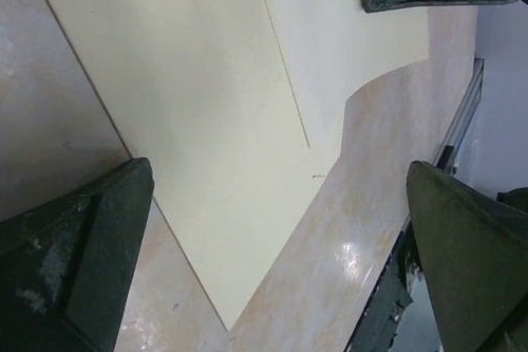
the envelope at column 168, row 71 left-right offset from the gripper axis (metres; positive means right) = -0.036
the envelope at column 168, row 71 forward separation from fingertips along the tool axis (metres) = 0.031
